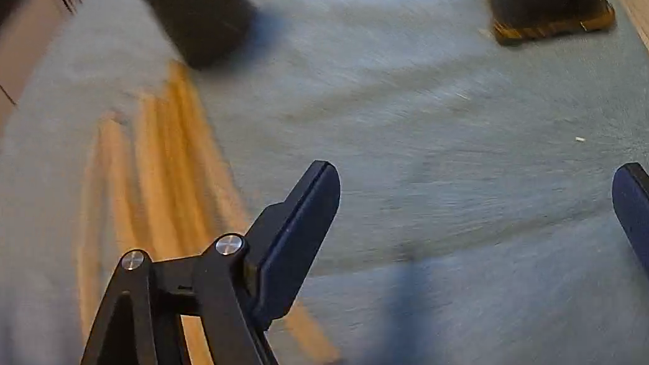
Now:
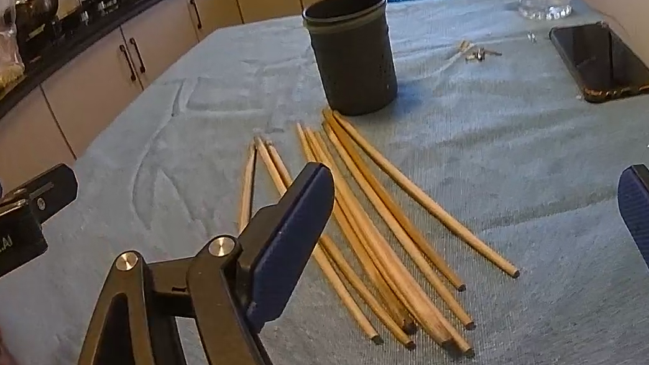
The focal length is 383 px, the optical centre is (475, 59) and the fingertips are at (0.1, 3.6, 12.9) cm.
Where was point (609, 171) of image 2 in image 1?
[505, 187]
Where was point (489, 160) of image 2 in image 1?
[332, 151]
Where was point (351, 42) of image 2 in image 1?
out of view
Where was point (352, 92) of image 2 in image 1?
[194, 36]
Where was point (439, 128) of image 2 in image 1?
[283, 90]
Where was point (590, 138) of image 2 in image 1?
[488, 117]
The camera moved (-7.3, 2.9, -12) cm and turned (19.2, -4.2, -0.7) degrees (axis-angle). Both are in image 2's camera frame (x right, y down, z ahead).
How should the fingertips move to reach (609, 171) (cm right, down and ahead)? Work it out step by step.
In image 1: (505, 187)
Lens distortion: significant, but it mostly cancels in the depth
Corrected for the turn = (505, 187) rotated by (-19.2, 4.2, 0.7) degrees = (540, 358)
Parallax in y = 358 - 171 = 187 px
Pixels from centre = 358 - 59 = 299 px
Depth = (focal length * move down - pixels from centre * move ahead) / parallax = (383 * 2.9 - 299 * (-12)) / 187 = (1110.7 - (-3588)) / 187 = 4698.7 / 187 = 25.1 cm
Right of the camera ≈ 9.5 cm
Down from the camera ≈ 7.9 cm
Offset = (right, down, depth) - fingertips = (9.5, 7.9, 25.1) - (0.1, 3.6, 12.9) = (9.4, 4.3, 12.2) cm
Between the fingers? no
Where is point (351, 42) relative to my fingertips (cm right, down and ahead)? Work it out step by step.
In image 1: out of view, so can't triangulate
Depth ≈ 32.2 cm
Right of the camera ≈ -10.8 cm
Down from the camera ≈ -1.5 cm
Offset = (right, down, depth) - fingertips = (-10.8, -1.5, 32.2) - (0.1, 3.6, 12.9) = (-10.9, -5.1, 19.3) cm
Between the fingers? no
